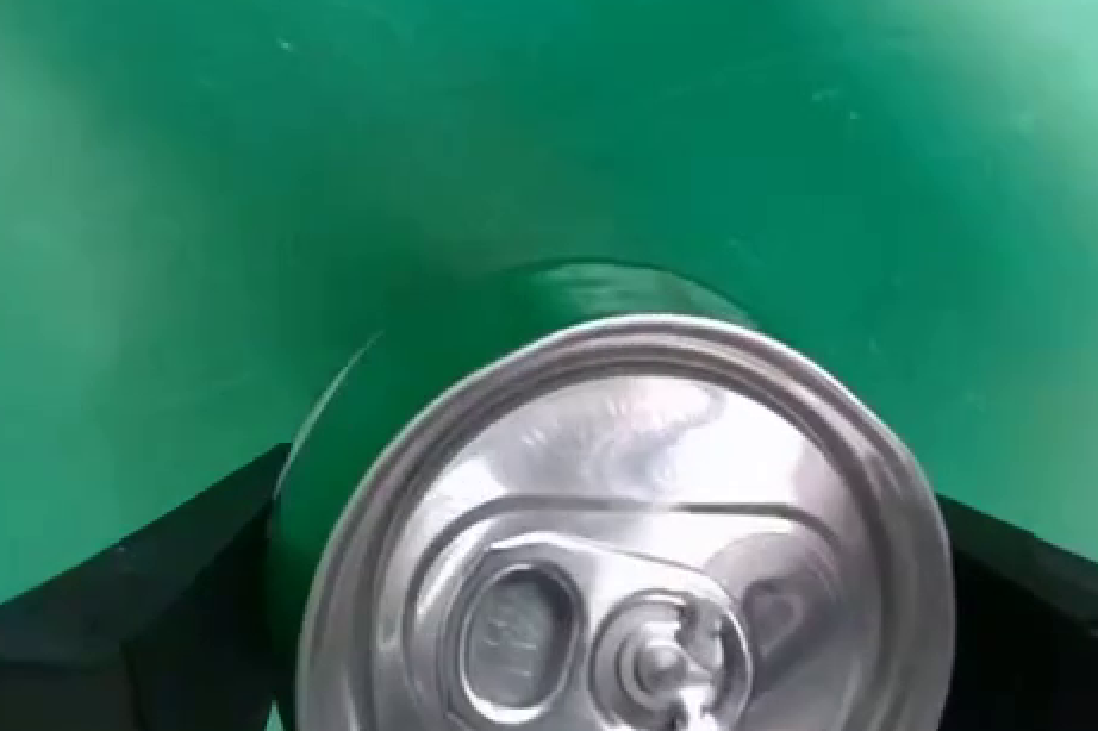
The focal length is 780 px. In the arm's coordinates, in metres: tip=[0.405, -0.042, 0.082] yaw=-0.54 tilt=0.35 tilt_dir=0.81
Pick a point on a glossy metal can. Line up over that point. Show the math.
Glossy metal can: pixel (620, 551)
Going straight down, the gripper lands at: (569, 481)
Gap right in the picture ≈ -0.003 m
Gap up in the picture ≈ 0.002 m
Picture right, in the arm's axes = (cos(yaw), sin(yaw)) = (cos(-0.54), sin(-0.54)) = (0.858, -0.514)
Picture up, in the arm's axes = (-sin(yaw), cos(yaw)) = (0.514, 0.858)
Move = gap right × picture right + gap up × picture up = -0.003 × (0.858, -0.514) + 0.002 × (0.514, 0.858) = (-0.002, 0.003) m
Target = tip + move = (0.405, -0.042) + (-0.002, 0.003) = (0.403, -0.039) m
Distance to move = √((-0.002)² + 0.003²) = 0.004 m
Lined up already (within 0.02 m)? 0.004 < 0.02, so yes
